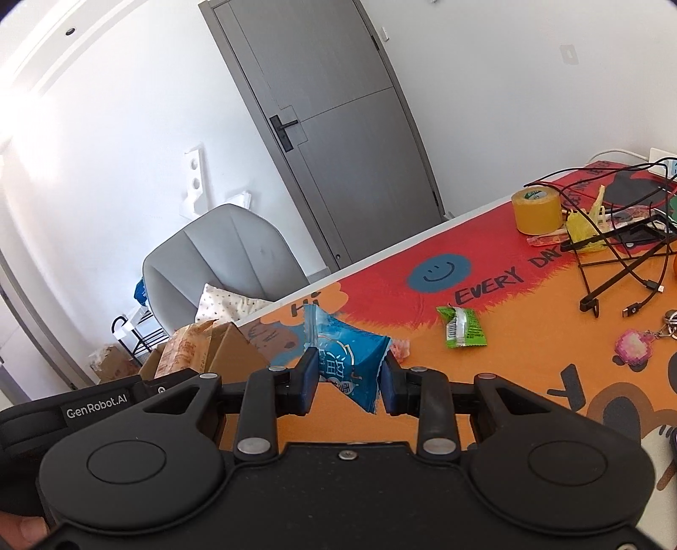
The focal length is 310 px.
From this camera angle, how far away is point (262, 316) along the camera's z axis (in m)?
0.55

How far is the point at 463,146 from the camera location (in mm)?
1331

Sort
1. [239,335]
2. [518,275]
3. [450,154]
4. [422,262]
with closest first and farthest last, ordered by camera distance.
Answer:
[239,335], [518,275], [422,262], [450,154]

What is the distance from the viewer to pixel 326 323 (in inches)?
5.86

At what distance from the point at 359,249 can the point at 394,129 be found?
0.82 meters

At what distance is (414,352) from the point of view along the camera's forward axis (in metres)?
0.34

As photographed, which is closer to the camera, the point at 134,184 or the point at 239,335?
the point at 239,335

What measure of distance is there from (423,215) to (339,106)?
2.952 feet

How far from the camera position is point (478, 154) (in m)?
1.24

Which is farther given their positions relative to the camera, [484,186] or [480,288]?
[484,186]

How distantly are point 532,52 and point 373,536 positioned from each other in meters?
0.99

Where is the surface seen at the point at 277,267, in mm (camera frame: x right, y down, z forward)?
(-220, -40, 979)

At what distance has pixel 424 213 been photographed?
6.745 ft

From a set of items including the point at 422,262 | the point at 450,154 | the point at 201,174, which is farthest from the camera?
the point at 201,174

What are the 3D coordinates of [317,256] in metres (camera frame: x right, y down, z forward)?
(-0.203, -0.157, 2.090)

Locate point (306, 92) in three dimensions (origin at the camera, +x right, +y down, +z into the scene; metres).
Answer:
(-0.237, -1.090, 1.601)

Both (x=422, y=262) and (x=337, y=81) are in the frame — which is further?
(x=337, y=81)

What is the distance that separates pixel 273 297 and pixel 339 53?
1.49m

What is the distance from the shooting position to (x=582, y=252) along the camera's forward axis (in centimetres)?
33.5

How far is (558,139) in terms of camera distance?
69.9 centimetres

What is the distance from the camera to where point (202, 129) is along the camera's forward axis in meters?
1.59

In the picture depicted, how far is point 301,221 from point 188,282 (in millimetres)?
1159

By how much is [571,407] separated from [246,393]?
0.849 ft
